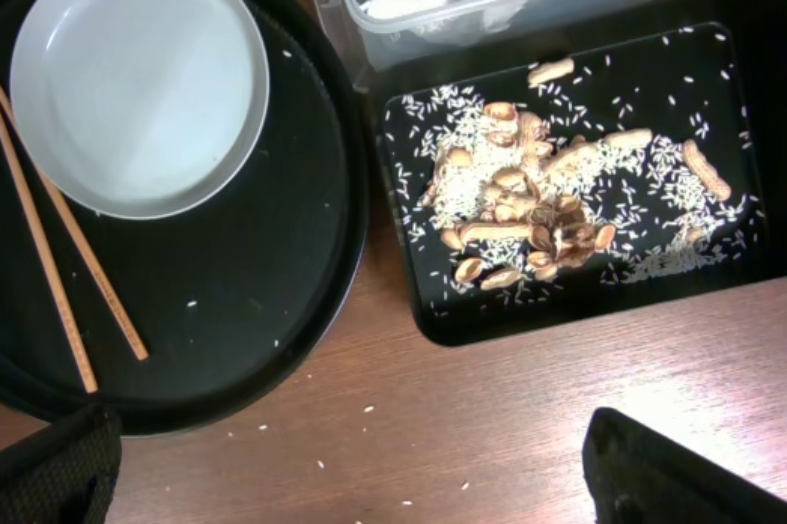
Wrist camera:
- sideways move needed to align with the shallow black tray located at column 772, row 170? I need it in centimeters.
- 29.0 cm to the right.
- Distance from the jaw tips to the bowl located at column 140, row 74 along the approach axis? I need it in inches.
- 12.1 in more.
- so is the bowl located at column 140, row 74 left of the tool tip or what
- Yes.
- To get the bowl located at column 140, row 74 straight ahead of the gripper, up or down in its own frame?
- The gripper should go up.
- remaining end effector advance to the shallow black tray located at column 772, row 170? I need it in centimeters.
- 25.7 cm ahead.
